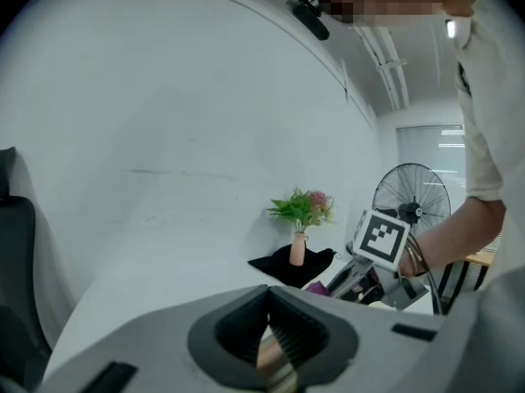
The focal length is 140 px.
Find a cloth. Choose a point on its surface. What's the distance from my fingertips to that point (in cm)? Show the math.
Where the fingertips would meet: at (281, 281), depth ≈ 11.0 cm
Cloth: at (276, 265), depth ≈ 49.4 cm
Forward = object depth - fingertip depth = 49.4 - 11.0 = 38.4 cm
Right of the fingertips ≈ 0.8 cm
Down from the fingertips ≈ 12.4 cm
Straight-line distance = √(forward² + right² + down²) = √(38.4² + 0.8² + 12.4²) = 40.4 cm
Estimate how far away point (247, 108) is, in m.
0.462
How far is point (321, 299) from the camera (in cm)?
8.2
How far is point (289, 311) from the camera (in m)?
0.077
